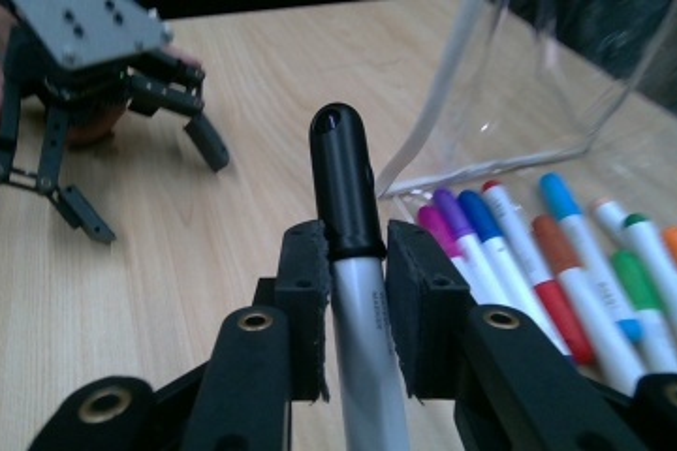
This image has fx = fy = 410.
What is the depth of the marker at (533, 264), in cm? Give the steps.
Actual span ≈ 13.1 cm
Edge pixels: (489, 183), (586, 361)
Apparent span = √((586 - 489)² + (361 - 183)²) = 203 px
Depth = focal length · actual span / apparent span = 410 · 13.1 / 203 = 26.5 cm
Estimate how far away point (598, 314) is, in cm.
22.3
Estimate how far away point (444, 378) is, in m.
0.078
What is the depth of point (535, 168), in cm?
33.5
